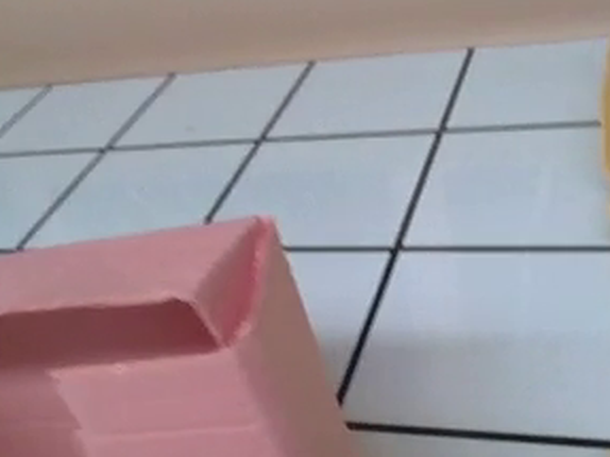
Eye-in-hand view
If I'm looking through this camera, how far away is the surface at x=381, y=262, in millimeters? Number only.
350
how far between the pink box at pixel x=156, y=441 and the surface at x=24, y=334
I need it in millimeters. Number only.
66
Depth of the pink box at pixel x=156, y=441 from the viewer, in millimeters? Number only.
161
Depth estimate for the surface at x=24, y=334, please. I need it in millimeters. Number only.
210
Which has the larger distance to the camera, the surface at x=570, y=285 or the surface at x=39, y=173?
surface at x=39, y=173
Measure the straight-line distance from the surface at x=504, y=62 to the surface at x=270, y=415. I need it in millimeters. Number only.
368
